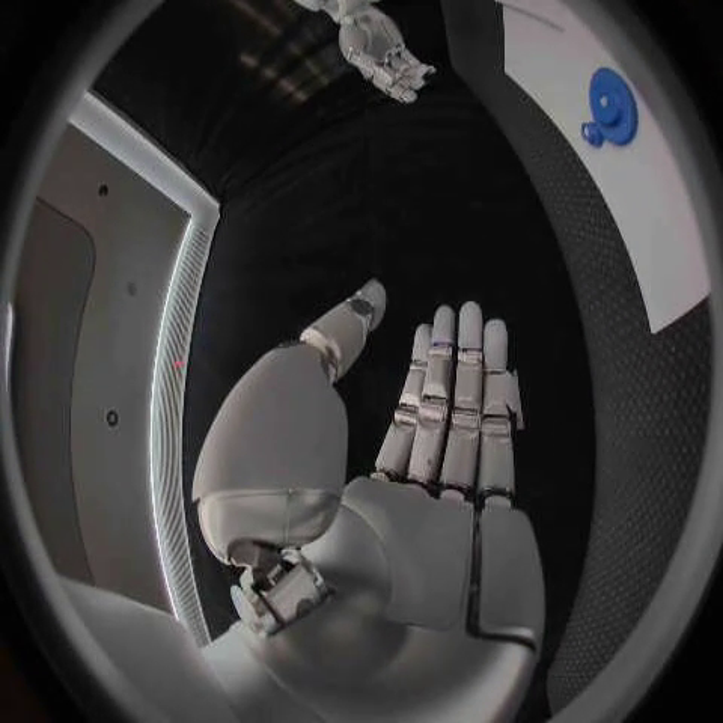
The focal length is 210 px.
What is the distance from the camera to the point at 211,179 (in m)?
1.024

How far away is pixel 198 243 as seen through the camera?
1120 mm

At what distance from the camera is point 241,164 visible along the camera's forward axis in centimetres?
103.3
